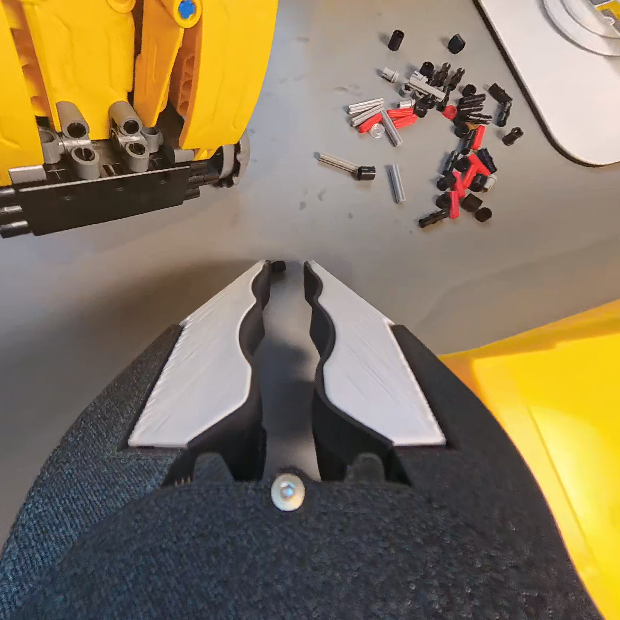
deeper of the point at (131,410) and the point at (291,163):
the point at (291,163)
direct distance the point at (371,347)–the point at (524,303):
0.135 m
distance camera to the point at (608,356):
0.174 m
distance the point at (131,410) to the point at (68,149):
0.083 m
